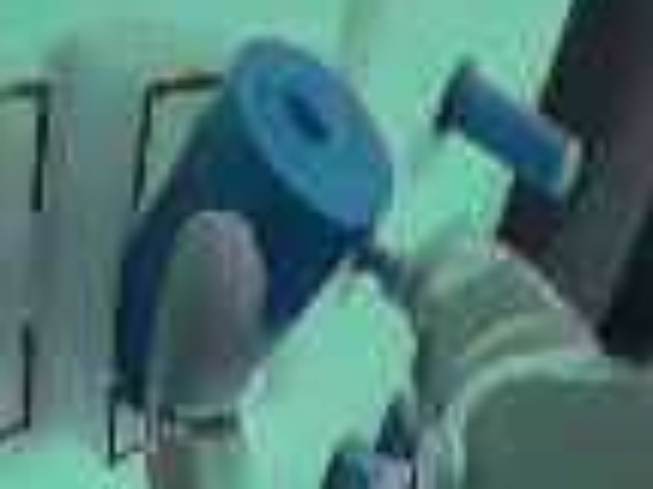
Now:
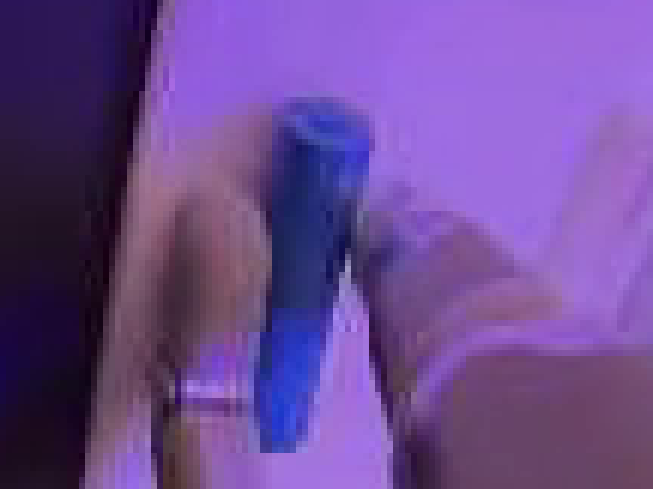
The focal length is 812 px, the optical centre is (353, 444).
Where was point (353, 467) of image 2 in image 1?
out of view
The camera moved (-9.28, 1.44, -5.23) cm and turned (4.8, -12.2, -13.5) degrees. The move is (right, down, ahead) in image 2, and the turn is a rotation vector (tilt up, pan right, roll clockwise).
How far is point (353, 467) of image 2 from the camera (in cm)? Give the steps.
In image 1: out of view, so can't triangulate
Depth by eye ≈ 19.0 cm
